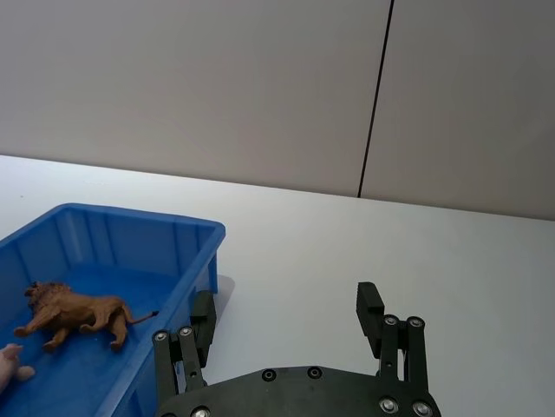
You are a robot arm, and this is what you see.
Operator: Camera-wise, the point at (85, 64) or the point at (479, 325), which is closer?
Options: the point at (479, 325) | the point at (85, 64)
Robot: the point at (479, 325)
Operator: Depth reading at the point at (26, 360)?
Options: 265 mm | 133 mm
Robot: 265 mm
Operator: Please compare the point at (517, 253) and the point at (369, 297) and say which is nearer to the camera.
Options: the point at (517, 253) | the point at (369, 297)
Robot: the point at (369, 297)
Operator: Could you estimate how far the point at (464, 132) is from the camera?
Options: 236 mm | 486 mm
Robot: 486 mm
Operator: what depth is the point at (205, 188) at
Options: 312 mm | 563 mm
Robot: 563 mm
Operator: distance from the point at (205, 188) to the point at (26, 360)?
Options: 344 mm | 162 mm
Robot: 344 mm
